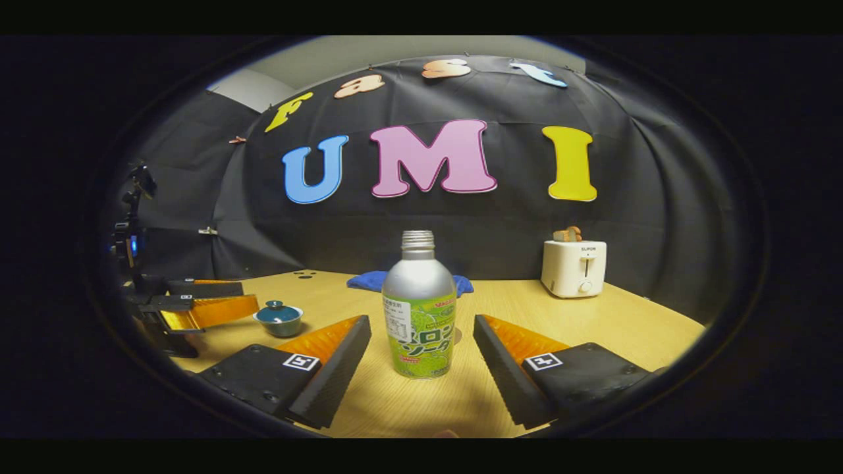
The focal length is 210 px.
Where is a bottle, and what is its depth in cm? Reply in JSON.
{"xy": [419, 288], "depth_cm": 17.8}
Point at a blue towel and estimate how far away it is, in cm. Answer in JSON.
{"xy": [370, 280], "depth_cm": 61.4}
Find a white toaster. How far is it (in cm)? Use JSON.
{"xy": [575, 259], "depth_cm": 38.3}
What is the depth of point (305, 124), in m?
0.604
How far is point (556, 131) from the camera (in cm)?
48.3
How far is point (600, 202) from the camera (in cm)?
50.2
